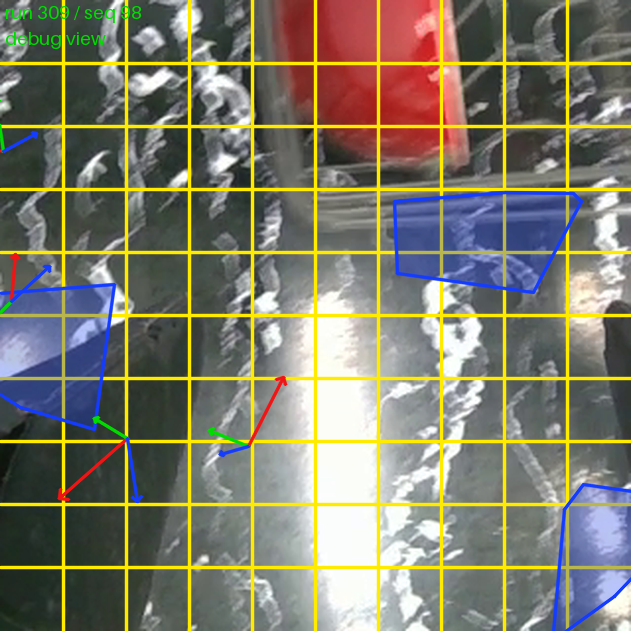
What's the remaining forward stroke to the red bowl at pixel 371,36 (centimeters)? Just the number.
14.2
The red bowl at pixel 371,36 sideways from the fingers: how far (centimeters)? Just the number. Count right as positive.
-1.5
